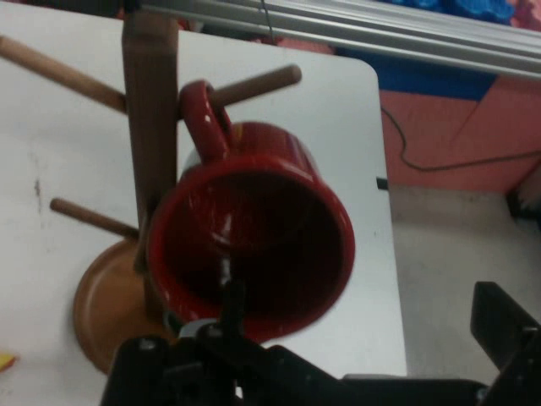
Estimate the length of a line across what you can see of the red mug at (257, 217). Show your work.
Real span: about 9.3 cm
Edge pixels: (165, 197), (353, 239)
Apparent span = sqrt((353 - 165)^2 + (239 - 197)^2) = 193 px
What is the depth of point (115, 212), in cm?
52.5
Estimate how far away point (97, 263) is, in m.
0.47
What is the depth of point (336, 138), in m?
0.64
